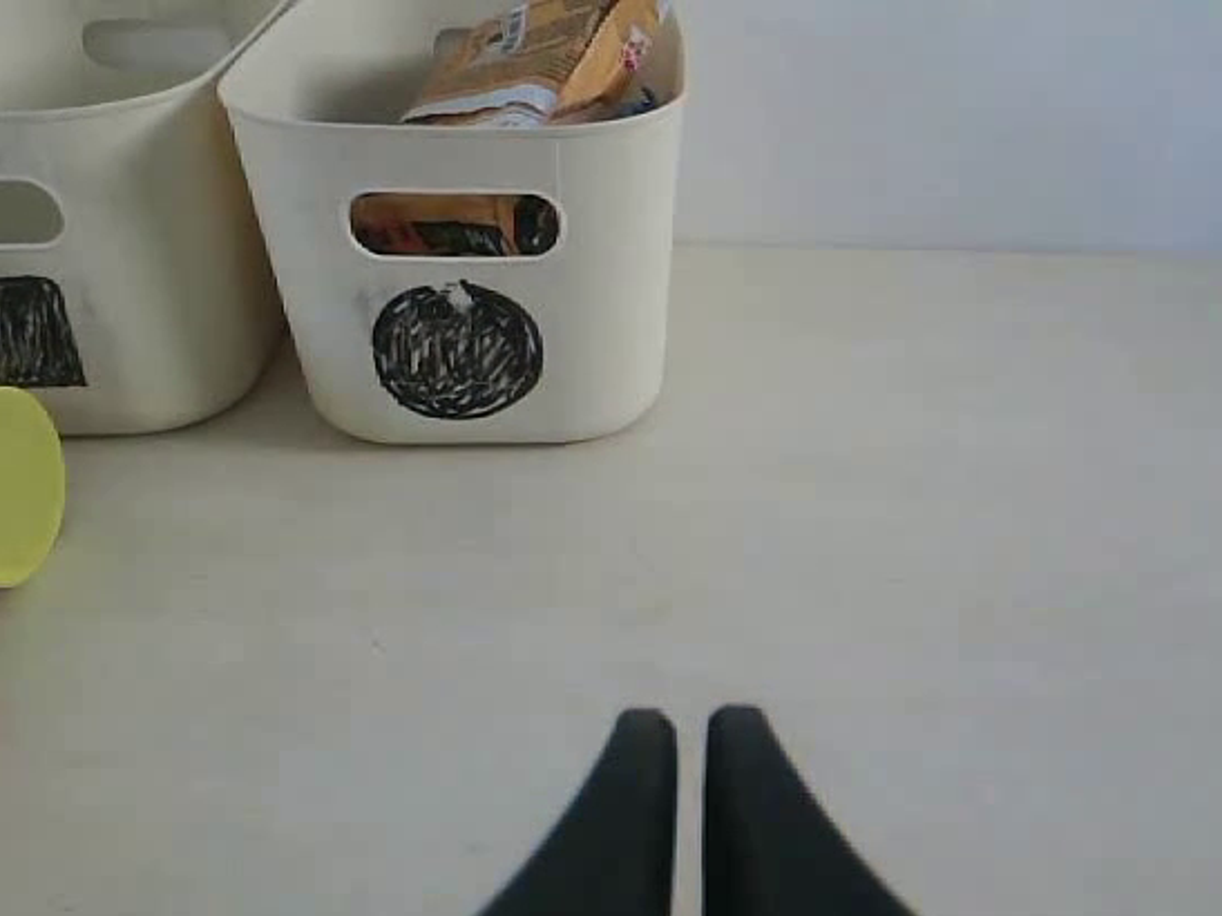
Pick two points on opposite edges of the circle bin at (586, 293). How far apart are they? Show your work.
Actual size ≈ 15.5 cm
Edge pixels: (264, 222), (671, 222)
Apparent size = 671 - 264 = 407 px
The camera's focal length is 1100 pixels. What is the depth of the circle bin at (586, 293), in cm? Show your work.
Distance from the camera = focal length · actual size / apparent size = 1100 · 15.5 / 407 = 41.9 cm
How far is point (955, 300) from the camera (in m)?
0.62
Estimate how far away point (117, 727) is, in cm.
35.0
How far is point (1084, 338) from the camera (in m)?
0.59
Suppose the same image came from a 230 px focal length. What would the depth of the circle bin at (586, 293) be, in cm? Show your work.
Distance from the camera = focal length · actual size / apparent size = 230 · 15.5 / 407 = 8.8 cm
